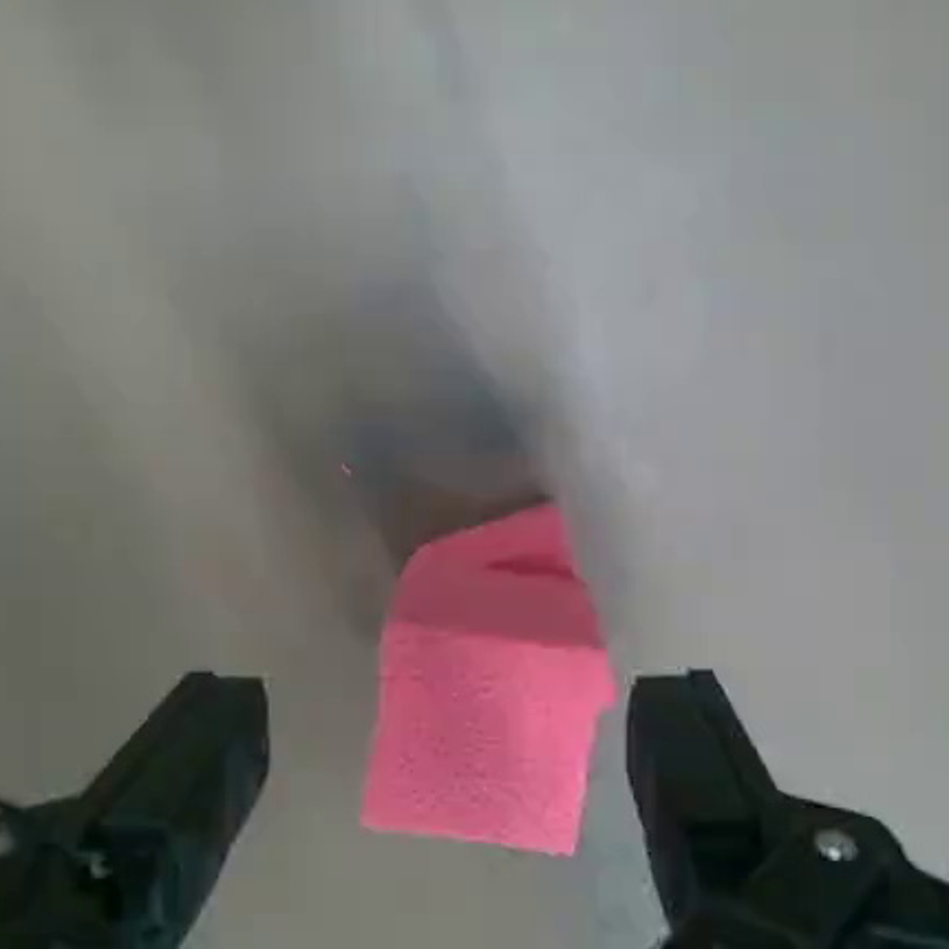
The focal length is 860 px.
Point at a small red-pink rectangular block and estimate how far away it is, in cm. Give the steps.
Position in the image: (491, 694)
Endpoints: (381, 657), (615, 689)
Apparent size = √((615 - 381)² + (689 - 657)²) = 236 px
Actual size ≈ 6.3 cm
Distance = focal length · actual size / apparent size = 860 · 6.3 / 236 = 23.0 cm
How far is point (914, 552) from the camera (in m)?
0.347
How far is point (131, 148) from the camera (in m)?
0.327
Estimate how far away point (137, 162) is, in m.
0.328
